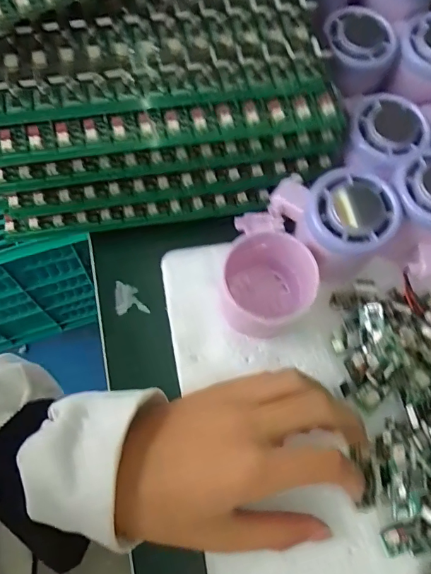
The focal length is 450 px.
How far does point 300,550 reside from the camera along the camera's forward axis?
0.253 m

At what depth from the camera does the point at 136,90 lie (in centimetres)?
27.1

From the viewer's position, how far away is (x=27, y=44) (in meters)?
0.273

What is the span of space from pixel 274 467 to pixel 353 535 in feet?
0.281

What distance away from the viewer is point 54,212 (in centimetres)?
29.3

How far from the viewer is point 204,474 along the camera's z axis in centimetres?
21.7

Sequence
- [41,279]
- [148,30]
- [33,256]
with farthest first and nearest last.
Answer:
[41,279] > [33,256] > [148,30]

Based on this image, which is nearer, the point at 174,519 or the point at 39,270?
the point at 174,519

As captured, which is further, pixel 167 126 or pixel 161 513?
pixel 167 126

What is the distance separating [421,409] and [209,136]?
20.9 centimetres

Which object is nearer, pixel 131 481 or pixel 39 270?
pixel 131 481

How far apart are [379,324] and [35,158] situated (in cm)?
22.8

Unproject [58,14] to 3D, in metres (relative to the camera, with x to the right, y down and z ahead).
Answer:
(-0.089, -0.154, 0.263)

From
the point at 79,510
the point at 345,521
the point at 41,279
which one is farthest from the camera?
the point at 41,279

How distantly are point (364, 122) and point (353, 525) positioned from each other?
0.255 meters

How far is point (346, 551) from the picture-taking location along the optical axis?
0.256m

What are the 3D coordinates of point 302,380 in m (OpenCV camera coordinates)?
(0.049, 0.053, 0.251)

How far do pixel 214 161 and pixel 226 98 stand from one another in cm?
3.7

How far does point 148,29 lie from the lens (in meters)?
0.287

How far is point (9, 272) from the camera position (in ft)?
2.351

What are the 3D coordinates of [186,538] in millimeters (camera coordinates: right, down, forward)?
(-15, 132, 227)

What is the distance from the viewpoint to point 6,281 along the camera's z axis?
73.3 centimetres

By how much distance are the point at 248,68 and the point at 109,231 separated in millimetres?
134
